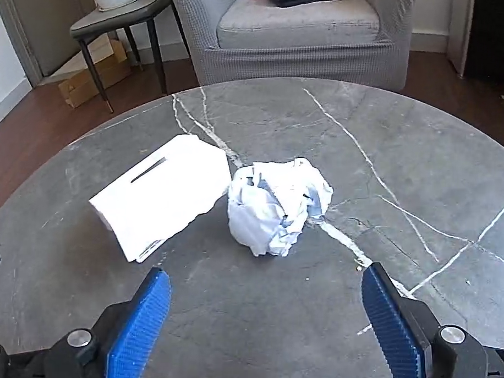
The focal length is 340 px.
Could you tell me whether the paper at (273, 199) would fit into a gap 4.2 in wide? Reply YES or NO.
YES
